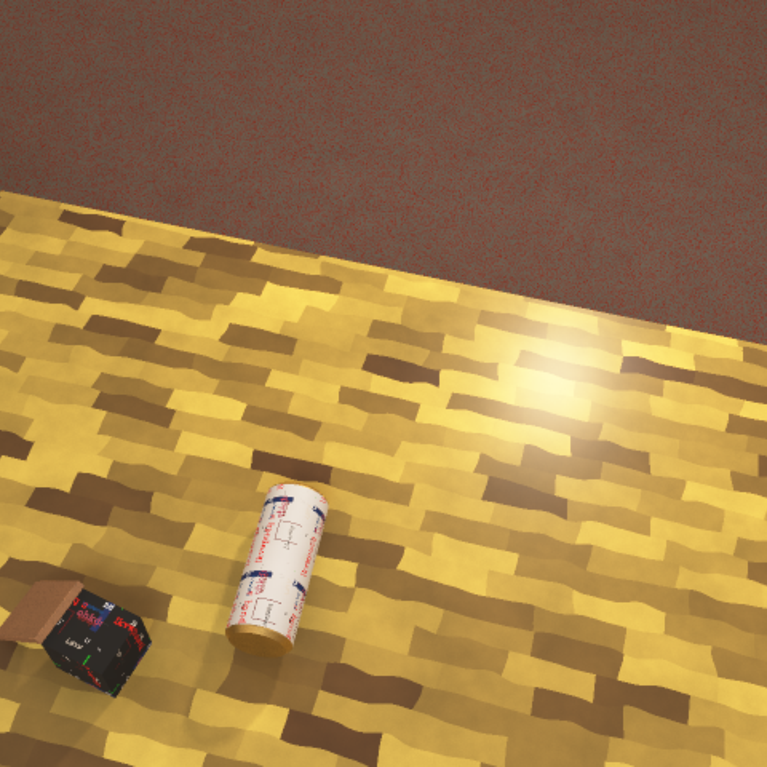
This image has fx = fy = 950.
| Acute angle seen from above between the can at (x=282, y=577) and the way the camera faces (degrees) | 9 deg |
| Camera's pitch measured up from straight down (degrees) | 38 deg |
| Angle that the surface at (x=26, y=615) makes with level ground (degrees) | 43 deg |
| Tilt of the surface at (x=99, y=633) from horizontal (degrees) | 0 deg |
